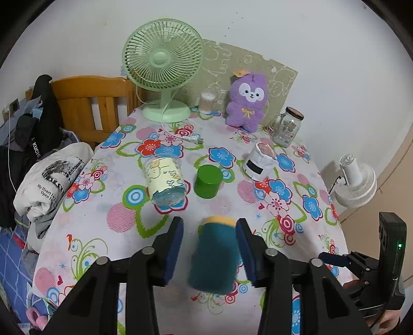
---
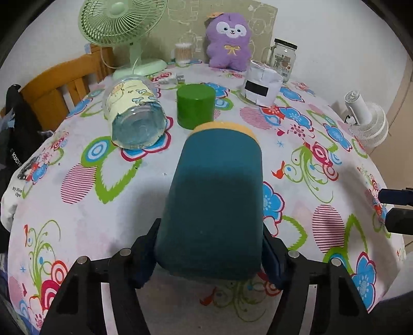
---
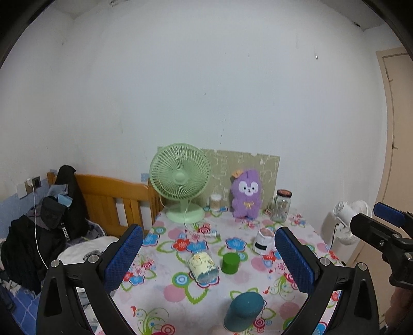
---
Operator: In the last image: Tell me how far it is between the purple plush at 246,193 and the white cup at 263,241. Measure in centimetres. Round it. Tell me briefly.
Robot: approx 27 centimetres
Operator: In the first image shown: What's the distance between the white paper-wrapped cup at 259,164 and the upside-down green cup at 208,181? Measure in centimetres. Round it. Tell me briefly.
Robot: Approximately 14 centimetres.
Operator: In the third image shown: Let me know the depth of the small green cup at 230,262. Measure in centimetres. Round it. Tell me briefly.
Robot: It's about 38 centimetres away.
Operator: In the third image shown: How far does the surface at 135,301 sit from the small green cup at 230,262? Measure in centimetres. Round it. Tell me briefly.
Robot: Roughly 27 centimetres.
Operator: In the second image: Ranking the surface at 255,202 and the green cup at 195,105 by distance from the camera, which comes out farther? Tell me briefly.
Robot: Farther: the green cup at 195,105
